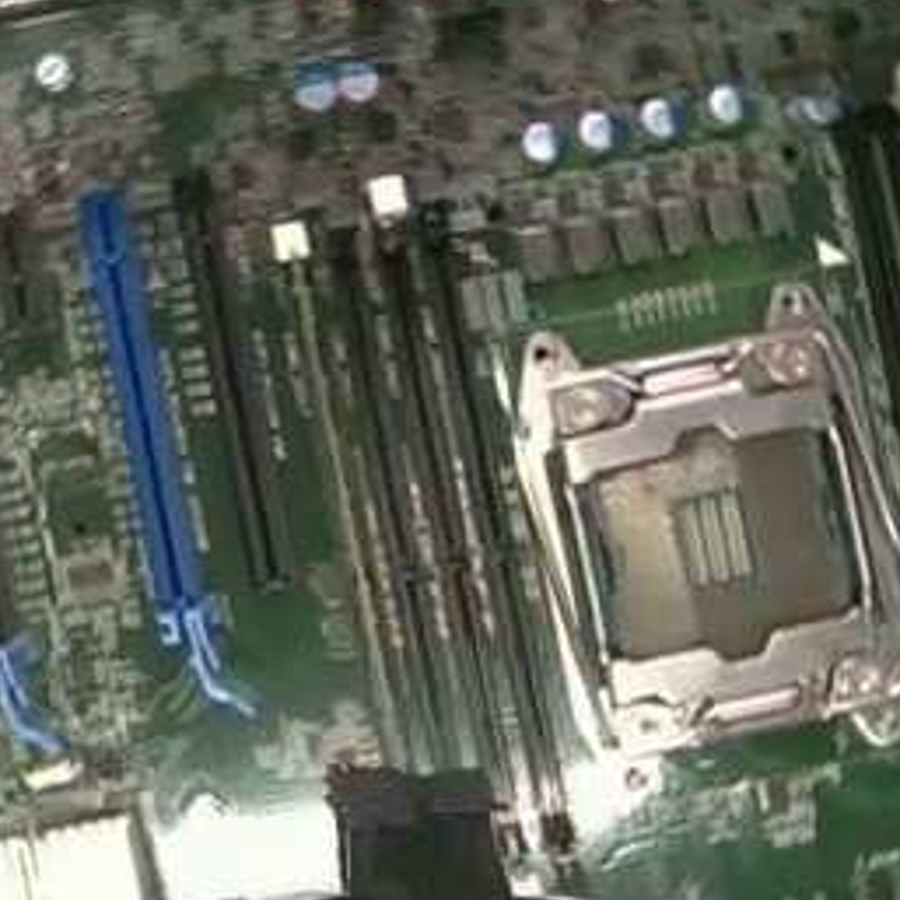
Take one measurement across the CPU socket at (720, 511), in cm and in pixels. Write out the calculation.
Real span ~ 8.2 cm
Endpoints: (690, 351), (762, 725)
Span in the image = sqrt((762 - 690)**2 + (725 - 351)**2) = 381 px
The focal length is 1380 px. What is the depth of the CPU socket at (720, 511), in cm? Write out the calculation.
Depth = focal length * real span / span in the image = 1380 * 8.2 / 381 = 29.7 cm
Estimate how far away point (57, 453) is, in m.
0.303
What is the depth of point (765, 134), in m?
0.306
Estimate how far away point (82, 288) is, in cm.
30.4
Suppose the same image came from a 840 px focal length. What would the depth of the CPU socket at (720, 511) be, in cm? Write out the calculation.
Depth = focal length * real span / span in the image = 840 * 8.2 / 381 = 18.1 cm
